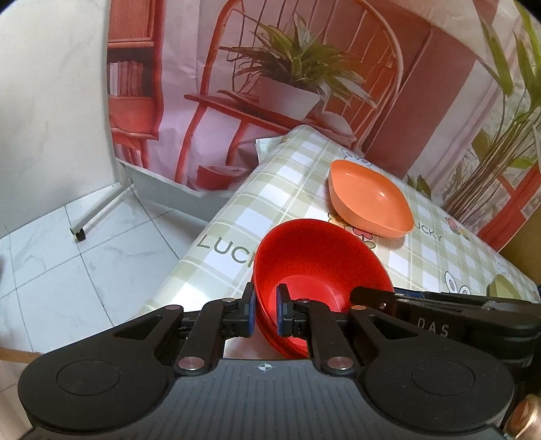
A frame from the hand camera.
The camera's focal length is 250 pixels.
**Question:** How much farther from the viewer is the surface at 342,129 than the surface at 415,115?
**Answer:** Around 10.5 cm

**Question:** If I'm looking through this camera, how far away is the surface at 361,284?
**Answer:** Around 18.2 cm

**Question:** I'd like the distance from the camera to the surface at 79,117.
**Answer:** Around 58.8 cm

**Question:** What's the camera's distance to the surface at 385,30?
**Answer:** Around 28.9 cm

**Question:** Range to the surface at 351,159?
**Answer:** Around 44.3 cm

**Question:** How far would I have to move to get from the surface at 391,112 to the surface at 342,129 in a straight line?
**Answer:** Around 11.8 cm

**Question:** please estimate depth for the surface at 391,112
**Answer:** Around 40.8 cm

